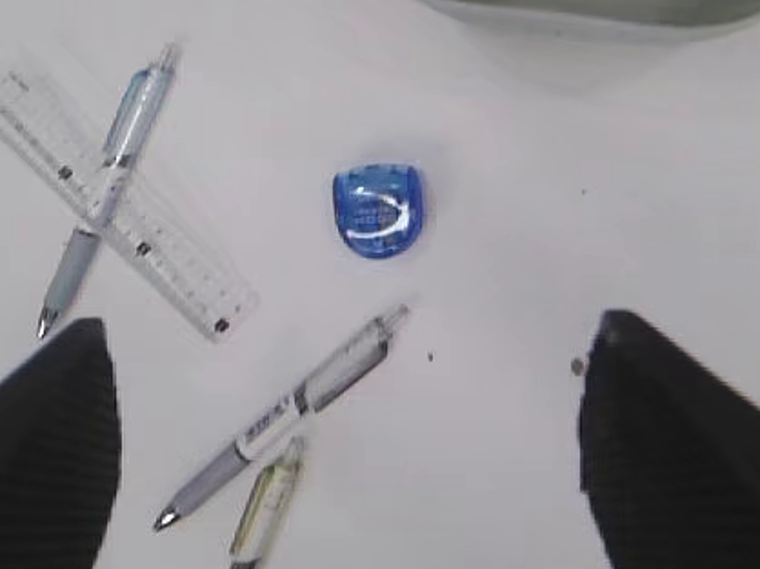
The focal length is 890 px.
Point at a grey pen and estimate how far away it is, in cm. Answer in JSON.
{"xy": [368, 349], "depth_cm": 37.9}
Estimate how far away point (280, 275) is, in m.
0.398
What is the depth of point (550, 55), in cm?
37.7
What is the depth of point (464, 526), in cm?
37.5
